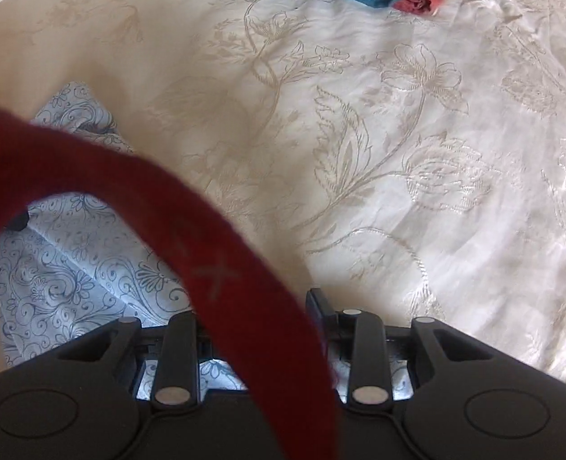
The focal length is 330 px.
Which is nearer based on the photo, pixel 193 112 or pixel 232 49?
pixel 193 112

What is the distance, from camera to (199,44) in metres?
0.240

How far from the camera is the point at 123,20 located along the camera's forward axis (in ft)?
0.839

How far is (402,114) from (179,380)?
7.70 inches

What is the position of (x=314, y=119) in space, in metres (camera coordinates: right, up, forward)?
(0.019, 0.068, 0.199)

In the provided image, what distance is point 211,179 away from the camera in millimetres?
189

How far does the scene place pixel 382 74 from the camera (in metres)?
0.211

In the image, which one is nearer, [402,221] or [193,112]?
[402,221]

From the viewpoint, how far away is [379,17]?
24.8cm

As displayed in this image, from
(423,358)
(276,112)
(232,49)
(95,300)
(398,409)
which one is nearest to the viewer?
(398,409)

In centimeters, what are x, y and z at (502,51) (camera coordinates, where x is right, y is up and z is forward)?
(20.2, 16.0, 22.6)

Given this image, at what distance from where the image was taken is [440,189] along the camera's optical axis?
0.177 m

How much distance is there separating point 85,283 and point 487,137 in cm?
25.5

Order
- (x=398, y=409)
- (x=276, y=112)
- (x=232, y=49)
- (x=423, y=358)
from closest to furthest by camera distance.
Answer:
(x=398, y=409), (x=423, y=358), (x=276, y=112), (x=232, y=49)

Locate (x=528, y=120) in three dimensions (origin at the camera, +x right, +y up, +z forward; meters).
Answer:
(0.184, 0.080, 0.191)

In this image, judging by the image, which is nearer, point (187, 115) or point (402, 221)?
point (402, 221)

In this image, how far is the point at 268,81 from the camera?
215 mm

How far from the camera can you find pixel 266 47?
0.764 ft

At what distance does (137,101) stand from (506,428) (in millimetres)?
264

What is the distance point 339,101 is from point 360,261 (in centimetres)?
10.4

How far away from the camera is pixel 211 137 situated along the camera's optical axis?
0.657ft

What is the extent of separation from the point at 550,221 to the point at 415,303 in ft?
0.372

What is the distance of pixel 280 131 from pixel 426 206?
0.316 ft
